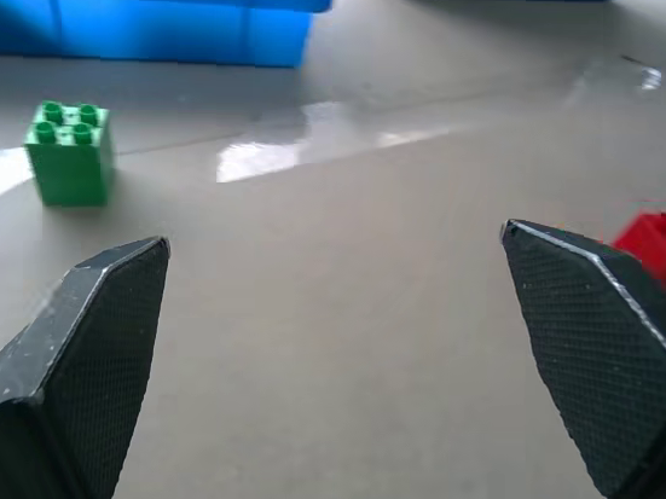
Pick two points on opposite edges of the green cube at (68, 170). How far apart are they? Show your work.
True size ~ 4.8 cm
Opposite edges: (68, 105), (68, 207)
Size in pixels = 207 - 105 = 102 px
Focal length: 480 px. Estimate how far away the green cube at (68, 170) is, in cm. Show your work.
Distance from the camera = focal length * true size / size in pixels = 480 * 4.8 / 102 = 22.6 cm
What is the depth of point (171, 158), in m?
0.270
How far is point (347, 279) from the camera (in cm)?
22.4
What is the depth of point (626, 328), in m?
0.063
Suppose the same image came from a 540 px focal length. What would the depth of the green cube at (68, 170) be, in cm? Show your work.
Distance from the camera = focal length * true size / size in pixels = 540 * 4.8 / 102 = 25.4 cm
